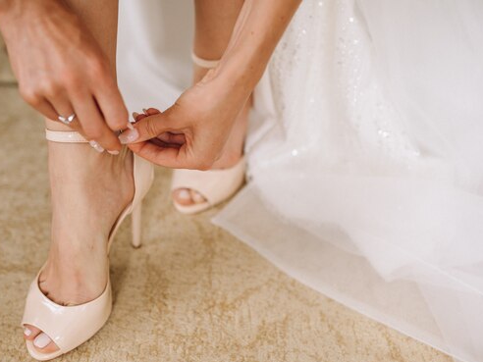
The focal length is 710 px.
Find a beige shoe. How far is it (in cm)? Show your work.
Location: (97, 308)
Endpoints: (48, 359), (134, 155)
Apparent size = √((134 − 48)² + (359 − 155)²) = 221 px
Real size ≈ 20.0 cm
Depth = focal length × real size ÷ apparent size = 710 × 20.0 ÷ 221 = 64.3 cm
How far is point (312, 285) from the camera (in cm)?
71.1
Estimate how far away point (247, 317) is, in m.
0.691
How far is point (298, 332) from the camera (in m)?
0.680
